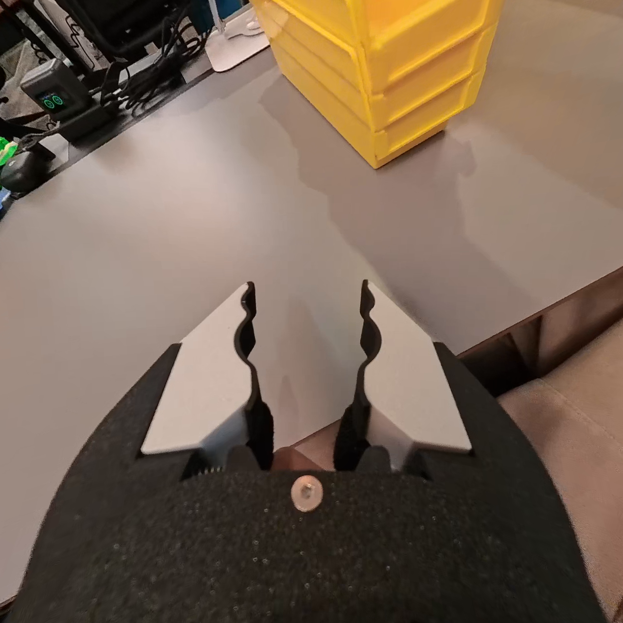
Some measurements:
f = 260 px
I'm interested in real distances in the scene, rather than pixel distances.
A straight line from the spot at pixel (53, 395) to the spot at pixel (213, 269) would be 21 cm long.
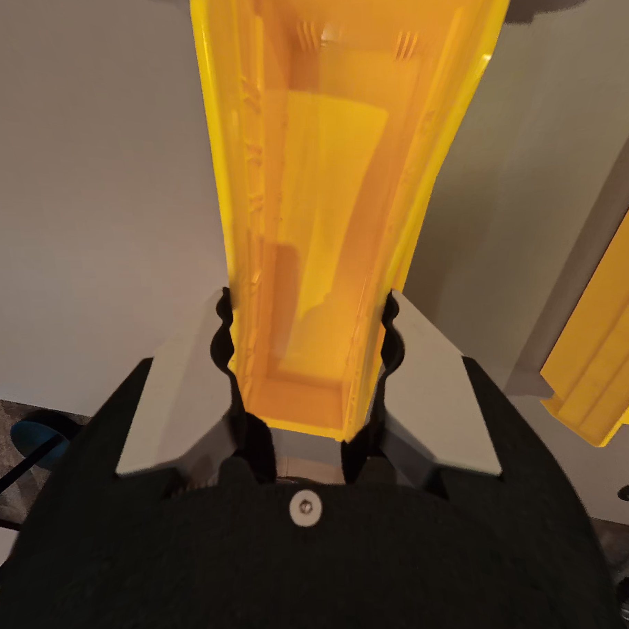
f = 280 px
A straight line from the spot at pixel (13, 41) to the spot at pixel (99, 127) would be 9 cm long.
